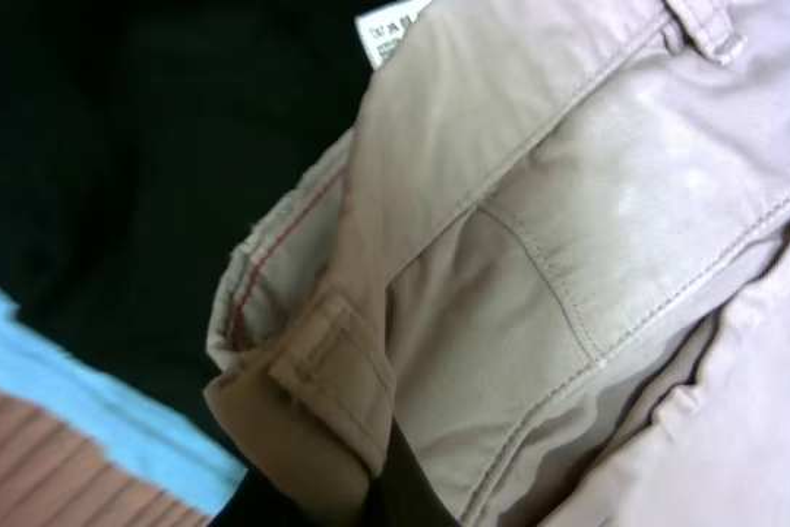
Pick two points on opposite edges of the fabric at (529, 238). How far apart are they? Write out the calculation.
Physical size ≈ 9.7 cm
Opposite edges: (362, 107), (674, 352)
Size in the image = √((674 - 362)² + (352 - 107)²) = 397 px
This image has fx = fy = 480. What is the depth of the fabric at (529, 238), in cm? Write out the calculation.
Distance from the camera = focal length · physical size / size in the image = 480 · 9.7 / 397 = 11.7 cm
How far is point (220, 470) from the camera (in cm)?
15.9
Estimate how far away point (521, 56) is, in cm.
11.5
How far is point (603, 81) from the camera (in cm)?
11.2
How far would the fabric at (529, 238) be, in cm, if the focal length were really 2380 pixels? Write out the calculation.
Distance from the camera = focal length · physical size / size in the image = 2380 · 9.7 / 397 = 58.2 cm
